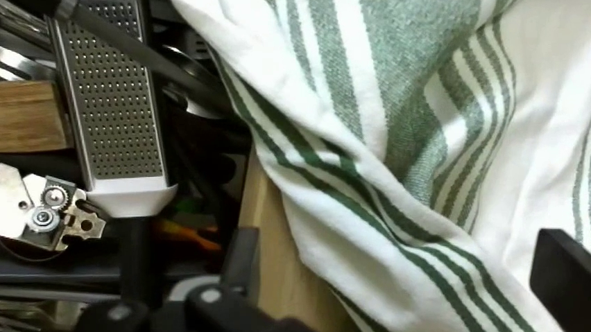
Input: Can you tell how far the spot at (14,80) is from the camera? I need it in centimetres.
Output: 33.0 centimetres
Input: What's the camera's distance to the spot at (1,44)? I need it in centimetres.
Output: 33.5 centimetres
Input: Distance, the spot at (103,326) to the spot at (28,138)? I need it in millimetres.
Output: 284 millimetres
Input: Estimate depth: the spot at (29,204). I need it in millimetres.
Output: 350 millimetres
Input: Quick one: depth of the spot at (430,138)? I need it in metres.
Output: 0.278 metres
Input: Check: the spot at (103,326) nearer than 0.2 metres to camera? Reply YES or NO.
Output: YES
